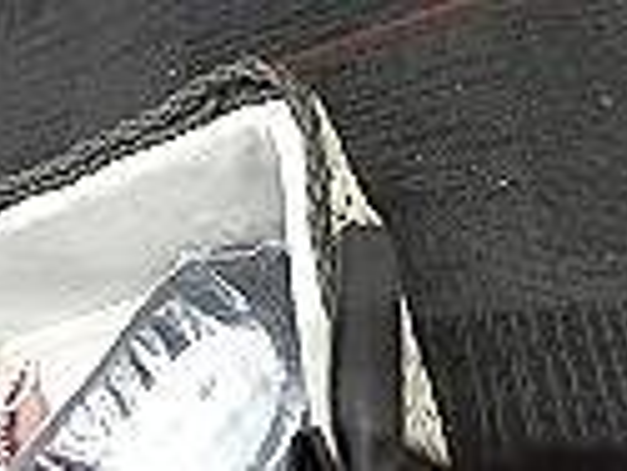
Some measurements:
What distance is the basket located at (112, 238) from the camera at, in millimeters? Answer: approximately 256 millimeters
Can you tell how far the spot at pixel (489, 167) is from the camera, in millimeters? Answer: approximately 314 millimeters
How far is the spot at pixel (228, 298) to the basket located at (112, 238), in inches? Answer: approximately 3.2 inches
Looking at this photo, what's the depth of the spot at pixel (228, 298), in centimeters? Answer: approximately 24.5 centimeters
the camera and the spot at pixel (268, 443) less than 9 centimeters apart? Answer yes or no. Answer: no
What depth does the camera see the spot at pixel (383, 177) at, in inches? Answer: approximately 13.2 inches
